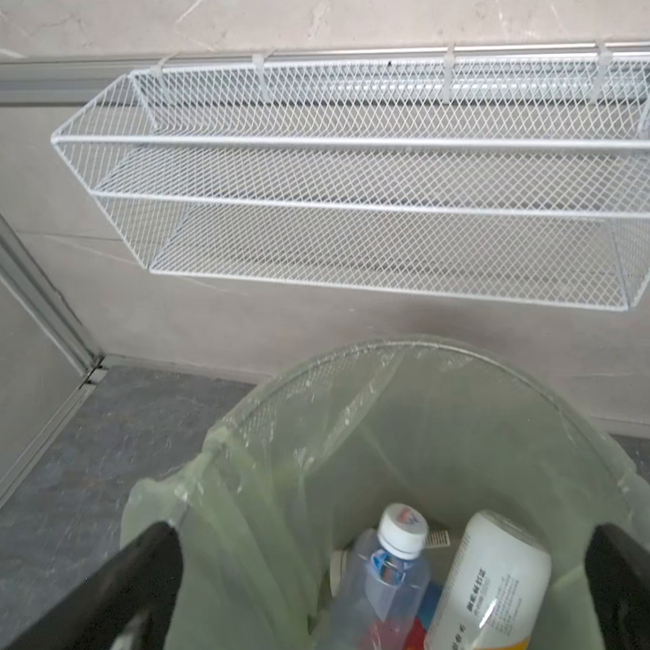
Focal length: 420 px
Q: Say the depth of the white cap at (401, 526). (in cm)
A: 32.8 cm.
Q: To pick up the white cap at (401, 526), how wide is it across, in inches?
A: 1.5 in.
